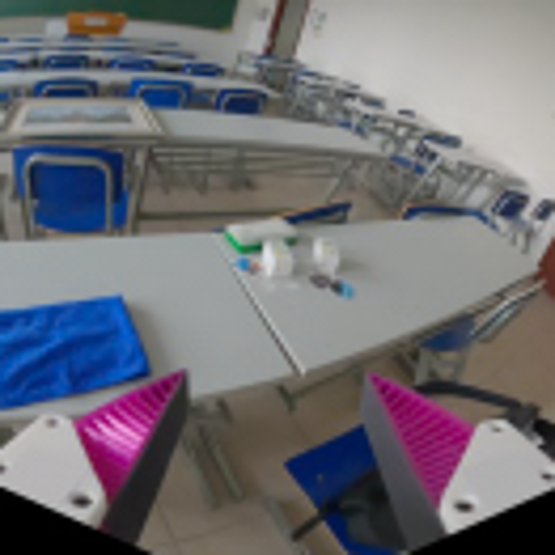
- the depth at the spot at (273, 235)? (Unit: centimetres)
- The spot at (273, 235) has a depth from the camera of 82.3 centimeters.
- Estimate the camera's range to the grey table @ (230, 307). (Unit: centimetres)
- Along the camera's viewing axis, the grey table @ (230, 307) is 65.9 centimeters out.
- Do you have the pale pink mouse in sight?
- no
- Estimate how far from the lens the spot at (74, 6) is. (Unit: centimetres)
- The distance between the lens and the spot at (74, 6) is 427.0 centimeters.
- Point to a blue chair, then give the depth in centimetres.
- (336, 463), 80.0 centimeters
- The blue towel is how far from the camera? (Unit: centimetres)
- From the viewpoint of this photo, the blue towel is 44.4 centimeters away.
